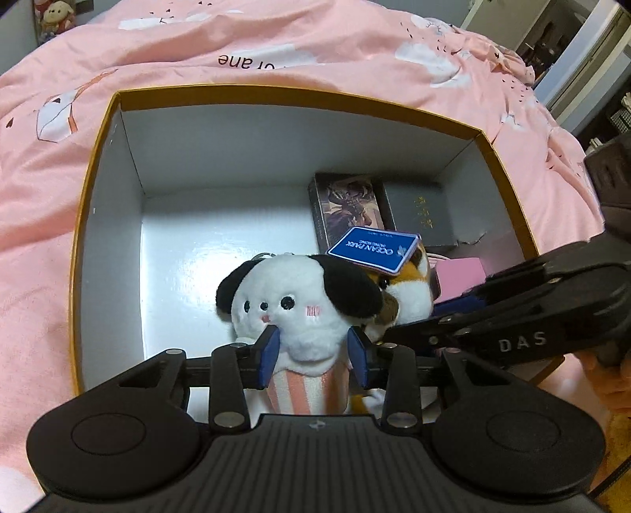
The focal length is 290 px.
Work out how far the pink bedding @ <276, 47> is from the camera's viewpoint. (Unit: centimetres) About 32.6 centimetres.
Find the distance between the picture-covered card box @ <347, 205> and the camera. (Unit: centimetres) The picture-covered card box @ <347, 205> sits about 24.4 centimetres away.
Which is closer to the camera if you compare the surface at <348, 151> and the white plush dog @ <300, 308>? The white plush dog @ <300, 308>, I think.
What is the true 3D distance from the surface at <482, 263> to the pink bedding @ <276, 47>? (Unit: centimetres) Looks like 37.4 centimetres.
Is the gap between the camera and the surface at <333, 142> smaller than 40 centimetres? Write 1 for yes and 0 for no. 1
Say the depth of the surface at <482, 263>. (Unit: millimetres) It's about 236 millimetres away.
